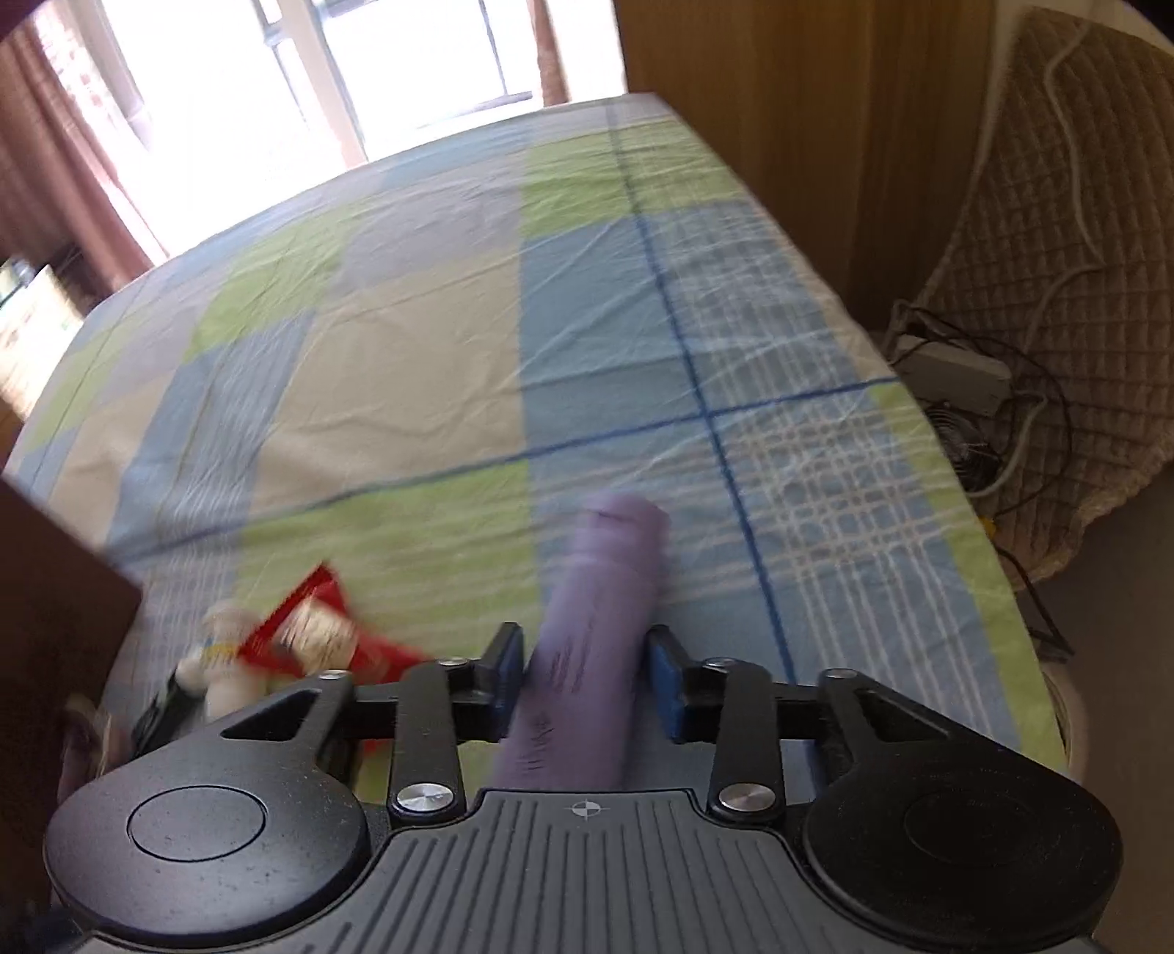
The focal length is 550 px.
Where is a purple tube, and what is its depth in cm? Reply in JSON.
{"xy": [572, 717], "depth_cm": 12.1}
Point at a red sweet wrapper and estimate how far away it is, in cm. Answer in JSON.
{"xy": [312, 634], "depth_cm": 16.8}
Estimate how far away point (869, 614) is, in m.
0.17
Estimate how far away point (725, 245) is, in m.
0.28
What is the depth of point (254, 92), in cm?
108.4
